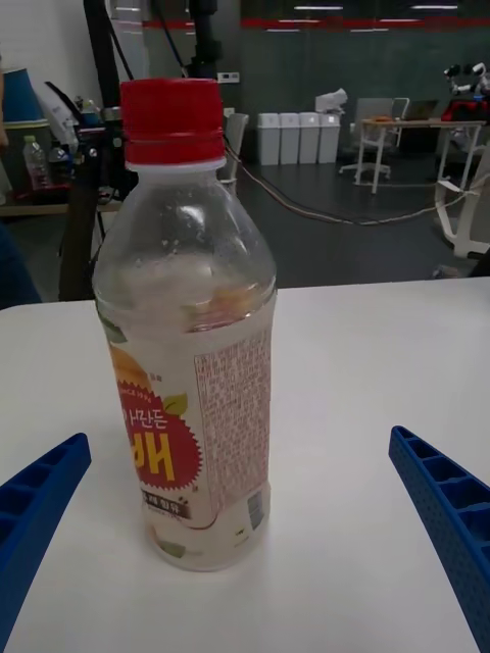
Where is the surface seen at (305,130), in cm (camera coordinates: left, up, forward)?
(-99.5, 313.5, 629.1)

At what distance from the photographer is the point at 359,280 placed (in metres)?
2.566

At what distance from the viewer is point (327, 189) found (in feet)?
16.390

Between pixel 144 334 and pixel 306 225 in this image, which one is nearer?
pixel 144 334

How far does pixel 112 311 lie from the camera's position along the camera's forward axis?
130 mm

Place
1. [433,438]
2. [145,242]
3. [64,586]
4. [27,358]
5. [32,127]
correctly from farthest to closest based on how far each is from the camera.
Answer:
1. [32,127]
2. [27,358]
3. [433,438]
4. [64,586]
5. [145,242]

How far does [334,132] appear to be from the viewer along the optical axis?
6319mm

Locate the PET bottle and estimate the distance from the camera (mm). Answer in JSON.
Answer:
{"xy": [190, 337], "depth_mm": 127}

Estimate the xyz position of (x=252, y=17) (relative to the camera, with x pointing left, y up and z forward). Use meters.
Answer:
(-0.144, 4.530, 5.773)

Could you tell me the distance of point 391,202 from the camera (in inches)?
171.28

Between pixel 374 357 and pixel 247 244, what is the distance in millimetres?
246

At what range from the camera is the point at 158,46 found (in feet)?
15.892

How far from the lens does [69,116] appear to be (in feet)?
6.549

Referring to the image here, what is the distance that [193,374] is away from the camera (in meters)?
0.135

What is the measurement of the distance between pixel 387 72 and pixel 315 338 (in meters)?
7.245

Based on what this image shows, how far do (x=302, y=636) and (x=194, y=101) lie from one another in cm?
20.5

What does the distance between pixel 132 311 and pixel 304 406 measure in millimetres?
195
